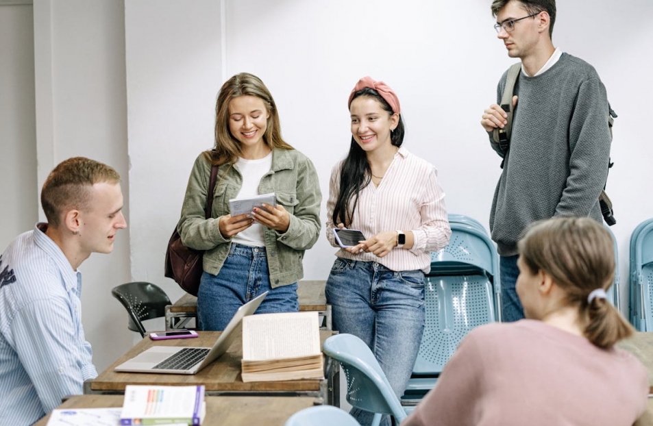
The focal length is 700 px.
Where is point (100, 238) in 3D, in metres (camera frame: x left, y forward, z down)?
(0.80, 2.47, 0.09)

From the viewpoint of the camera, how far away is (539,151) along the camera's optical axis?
3.06 m

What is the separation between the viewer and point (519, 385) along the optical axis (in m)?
1.43

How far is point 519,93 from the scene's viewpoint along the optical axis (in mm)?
3217

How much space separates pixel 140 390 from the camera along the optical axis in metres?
1.88

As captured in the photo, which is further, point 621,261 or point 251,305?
point 621,261

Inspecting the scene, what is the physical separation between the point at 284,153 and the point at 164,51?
1386 millimetres

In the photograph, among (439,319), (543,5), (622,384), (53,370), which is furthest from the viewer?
(439,319)

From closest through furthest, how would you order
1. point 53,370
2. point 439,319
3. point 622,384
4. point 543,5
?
point 622,384
point 53,370
point 543,5
point 439,319

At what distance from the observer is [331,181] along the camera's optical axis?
3594 mm

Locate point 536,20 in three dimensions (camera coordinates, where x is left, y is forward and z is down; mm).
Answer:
(-912, 3037, -833)

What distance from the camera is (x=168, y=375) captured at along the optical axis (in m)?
2.29

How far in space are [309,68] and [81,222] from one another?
231 cm

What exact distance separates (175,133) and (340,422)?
9.48 ft

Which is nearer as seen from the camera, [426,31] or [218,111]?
[218,111]

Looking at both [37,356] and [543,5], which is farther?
[543,5]

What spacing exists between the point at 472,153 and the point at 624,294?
1.29 metres

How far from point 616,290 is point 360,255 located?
178cm

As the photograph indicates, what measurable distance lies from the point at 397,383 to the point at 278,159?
3.95 ft

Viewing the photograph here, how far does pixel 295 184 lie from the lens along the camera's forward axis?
3402mm

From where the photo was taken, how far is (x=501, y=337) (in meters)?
1.48

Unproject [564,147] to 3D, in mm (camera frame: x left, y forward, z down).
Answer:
(-1021, 2998, -280)

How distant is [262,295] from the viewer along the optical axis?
2.52 meters
